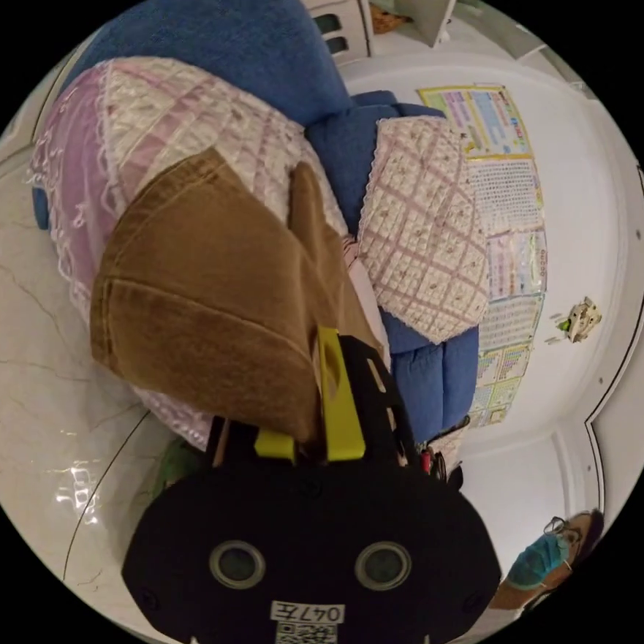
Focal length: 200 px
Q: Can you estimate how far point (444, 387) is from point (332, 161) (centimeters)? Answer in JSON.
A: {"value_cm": 180.4}
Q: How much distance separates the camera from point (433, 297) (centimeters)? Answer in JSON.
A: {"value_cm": 110.7}
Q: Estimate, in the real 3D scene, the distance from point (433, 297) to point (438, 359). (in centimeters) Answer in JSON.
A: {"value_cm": 56.4}
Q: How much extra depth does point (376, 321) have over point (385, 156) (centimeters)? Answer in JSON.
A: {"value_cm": 35.9}
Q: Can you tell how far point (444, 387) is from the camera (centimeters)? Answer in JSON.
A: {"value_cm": 151.8}
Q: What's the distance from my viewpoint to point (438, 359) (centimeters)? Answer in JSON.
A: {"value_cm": 140.1}
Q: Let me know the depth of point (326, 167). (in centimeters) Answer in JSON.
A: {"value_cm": 83.9}
